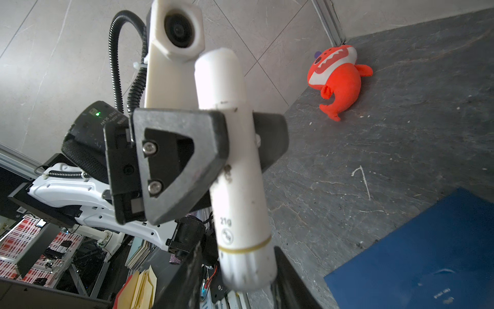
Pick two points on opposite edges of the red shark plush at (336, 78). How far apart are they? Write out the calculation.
Actual span ≈ 15.2 cm
Opposite edges: (314, 61), (358, 95)
Span in pixels = √((358 - 314)² + (95 - 61)²) = 56 px
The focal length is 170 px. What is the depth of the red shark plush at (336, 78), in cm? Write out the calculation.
Depth = focal length · actual span / span in pixels = 170 · 15.2 / 56 = 46.1 cm
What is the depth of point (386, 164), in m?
0.307
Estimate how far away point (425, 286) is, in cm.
20.5
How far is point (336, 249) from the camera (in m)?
0.289
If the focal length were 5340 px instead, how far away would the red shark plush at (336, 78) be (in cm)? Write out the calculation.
Depth = focal length · actual span / span in pixels = 5340 · 15.2 / 56 = 1449.4 cm
